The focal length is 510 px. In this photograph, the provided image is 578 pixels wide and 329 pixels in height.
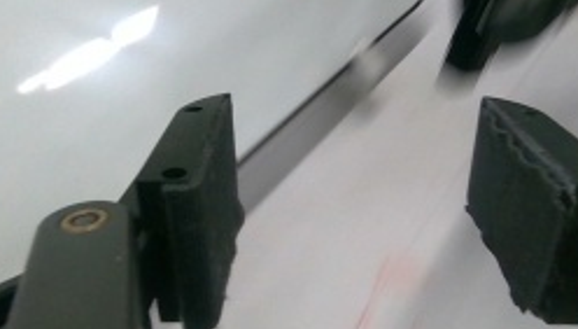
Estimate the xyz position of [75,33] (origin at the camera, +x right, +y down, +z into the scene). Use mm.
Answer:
(-84, -52, 209)

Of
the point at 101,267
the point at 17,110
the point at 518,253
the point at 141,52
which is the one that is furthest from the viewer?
the point at 141,52

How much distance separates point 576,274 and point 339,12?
0.244m

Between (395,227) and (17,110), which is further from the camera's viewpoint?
(395,227)

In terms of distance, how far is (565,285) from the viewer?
8.1 centimetres

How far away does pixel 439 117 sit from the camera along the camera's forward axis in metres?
0.319

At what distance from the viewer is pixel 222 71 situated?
24.5 centimetres

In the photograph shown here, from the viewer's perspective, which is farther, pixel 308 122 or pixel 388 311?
pixel 308 122

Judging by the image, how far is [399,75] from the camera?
34.3 cm

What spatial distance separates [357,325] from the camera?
224mm

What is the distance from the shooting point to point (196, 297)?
0.085 meters

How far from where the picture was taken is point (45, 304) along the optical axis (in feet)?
0.206

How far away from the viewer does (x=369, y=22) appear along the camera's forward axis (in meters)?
0.313

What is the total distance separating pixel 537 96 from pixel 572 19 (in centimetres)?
12.2

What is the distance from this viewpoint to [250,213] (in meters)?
0.261

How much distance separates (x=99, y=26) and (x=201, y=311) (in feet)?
0.539

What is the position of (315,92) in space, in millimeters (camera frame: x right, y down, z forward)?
(15, -39, 278)

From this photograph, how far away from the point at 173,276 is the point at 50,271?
0.021m

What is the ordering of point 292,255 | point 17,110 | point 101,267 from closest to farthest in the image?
point 101,267 < point 17,110 < point 292,255

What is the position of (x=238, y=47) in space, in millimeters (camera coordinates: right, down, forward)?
(-24, -57, 253)

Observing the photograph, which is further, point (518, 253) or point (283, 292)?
point (283, 292)

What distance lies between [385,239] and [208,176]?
0.186 metres

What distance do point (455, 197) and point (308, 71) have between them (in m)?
0.107
